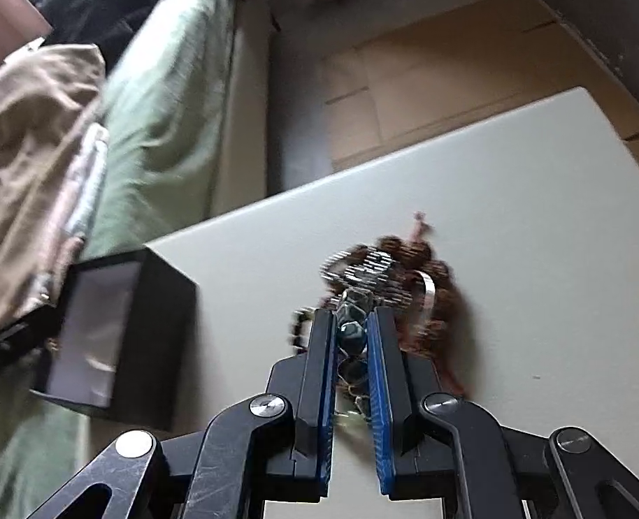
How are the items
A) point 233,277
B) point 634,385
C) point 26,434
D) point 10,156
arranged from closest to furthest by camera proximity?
point 634,385 → point 233,277 → point 26,434 → point 10,156

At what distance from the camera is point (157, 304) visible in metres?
0.279

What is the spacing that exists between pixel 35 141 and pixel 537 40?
1098mm

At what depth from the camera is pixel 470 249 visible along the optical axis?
0.235 meters

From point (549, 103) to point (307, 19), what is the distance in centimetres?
141.0

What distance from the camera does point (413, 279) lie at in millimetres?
231

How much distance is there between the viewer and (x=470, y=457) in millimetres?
61

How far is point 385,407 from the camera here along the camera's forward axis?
79 millimetres

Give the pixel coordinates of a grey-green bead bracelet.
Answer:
(351,337)

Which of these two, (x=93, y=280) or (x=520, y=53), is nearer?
(x=93, y=280)

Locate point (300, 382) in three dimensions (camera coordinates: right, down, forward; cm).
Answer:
(-0.4, 2.6, 9.0)

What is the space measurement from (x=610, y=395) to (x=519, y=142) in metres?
0.166

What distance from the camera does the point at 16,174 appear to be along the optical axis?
19.21 inches

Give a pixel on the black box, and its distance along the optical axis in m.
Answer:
(147, 333), 0.265 m

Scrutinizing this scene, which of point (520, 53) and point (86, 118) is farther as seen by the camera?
point (520, 53)

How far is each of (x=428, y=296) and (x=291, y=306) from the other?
9.5 centimetres

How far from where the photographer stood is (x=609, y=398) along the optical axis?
0.529 ft

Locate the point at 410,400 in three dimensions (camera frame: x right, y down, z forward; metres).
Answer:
(0.017, 0.028, 0.080)

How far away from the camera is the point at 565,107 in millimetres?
242
